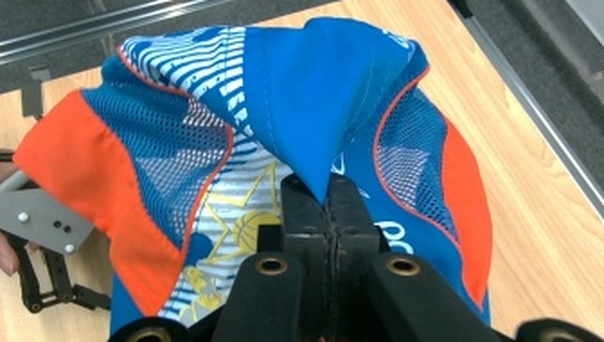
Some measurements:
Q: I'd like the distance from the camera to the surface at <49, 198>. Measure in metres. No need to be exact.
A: About 0.24 metres.
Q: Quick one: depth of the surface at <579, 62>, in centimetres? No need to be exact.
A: Roughly 133 centimetres from the viewpoint.
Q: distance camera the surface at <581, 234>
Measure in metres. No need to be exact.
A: I'd estimate 0.43 metres.
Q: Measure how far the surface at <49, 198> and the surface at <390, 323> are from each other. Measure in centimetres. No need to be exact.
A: Roughly 25 centimetres in a straight line.
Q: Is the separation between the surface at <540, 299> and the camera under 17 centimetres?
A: no
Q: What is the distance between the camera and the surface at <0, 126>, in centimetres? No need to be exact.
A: Its depth is about 40 centimetres.
